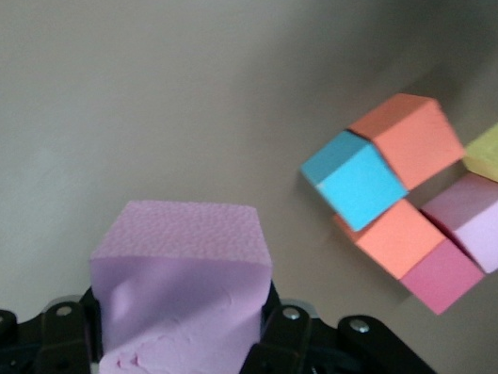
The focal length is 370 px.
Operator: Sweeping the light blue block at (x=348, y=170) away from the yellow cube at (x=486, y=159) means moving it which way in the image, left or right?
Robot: left
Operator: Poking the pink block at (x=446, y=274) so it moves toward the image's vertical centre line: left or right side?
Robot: right
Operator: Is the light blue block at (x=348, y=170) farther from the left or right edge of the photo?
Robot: left
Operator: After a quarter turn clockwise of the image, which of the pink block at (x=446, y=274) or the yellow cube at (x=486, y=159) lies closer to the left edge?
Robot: the pink block
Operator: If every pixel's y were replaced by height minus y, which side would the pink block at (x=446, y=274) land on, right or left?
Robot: right
